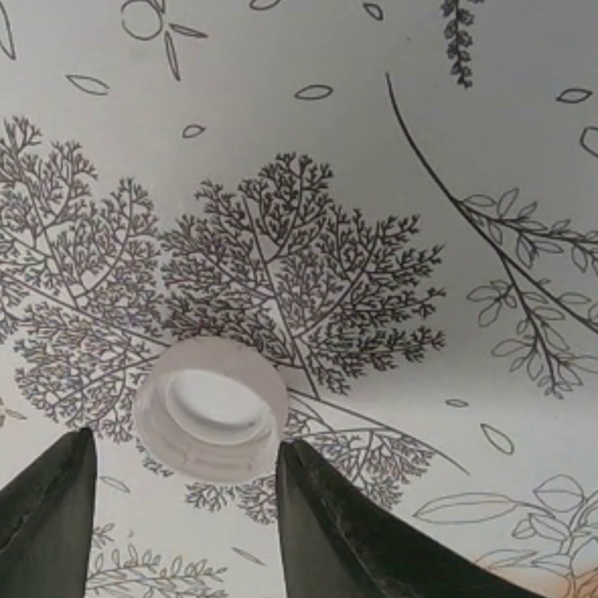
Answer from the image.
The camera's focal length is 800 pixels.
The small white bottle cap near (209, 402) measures 30 millimetres across.
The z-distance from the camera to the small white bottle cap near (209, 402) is 163 millimetres.
